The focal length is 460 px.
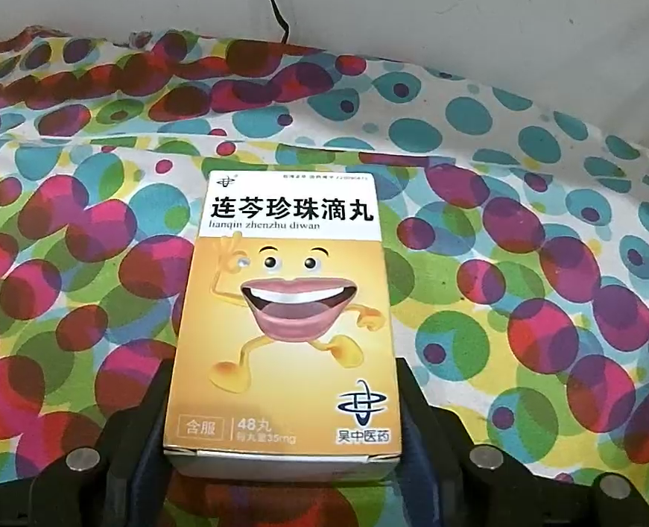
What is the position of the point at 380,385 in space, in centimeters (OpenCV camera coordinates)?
(1.3, 2.7, 9.8)

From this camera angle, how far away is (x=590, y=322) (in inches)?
5.74

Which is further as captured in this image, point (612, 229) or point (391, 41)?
point (391, 41)

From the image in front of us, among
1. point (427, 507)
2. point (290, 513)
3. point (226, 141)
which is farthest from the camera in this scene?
point (226, 141)

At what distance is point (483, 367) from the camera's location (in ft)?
0.439

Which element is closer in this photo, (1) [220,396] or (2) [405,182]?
(1) [220,396]

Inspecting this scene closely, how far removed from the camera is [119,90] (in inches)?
8.31

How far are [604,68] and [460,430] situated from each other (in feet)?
0.711

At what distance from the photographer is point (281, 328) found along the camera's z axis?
105 millimetres

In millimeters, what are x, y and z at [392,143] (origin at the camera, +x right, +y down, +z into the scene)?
(30, -52, 195)

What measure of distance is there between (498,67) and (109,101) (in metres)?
0.205

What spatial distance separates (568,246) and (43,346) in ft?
0.642

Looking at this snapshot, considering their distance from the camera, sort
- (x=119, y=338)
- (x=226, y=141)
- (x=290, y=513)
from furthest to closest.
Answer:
(x=226, y=141) → (x=119, y=338) → (x=290, y=513)

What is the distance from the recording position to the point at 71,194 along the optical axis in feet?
0.533

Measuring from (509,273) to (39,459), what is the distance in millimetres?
165

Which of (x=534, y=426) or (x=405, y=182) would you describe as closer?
(x=534, y=426)

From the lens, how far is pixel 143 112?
0.660 feet

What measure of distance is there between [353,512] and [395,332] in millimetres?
56

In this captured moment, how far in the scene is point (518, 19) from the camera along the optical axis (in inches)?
7.64

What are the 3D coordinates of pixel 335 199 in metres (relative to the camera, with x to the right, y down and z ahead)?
(0.003, -0.018, 0.130)

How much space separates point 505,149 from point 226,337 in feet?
0.535

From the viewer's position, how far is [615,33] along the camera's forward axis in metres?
0.183

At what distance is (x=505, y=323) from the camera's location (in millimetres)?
144
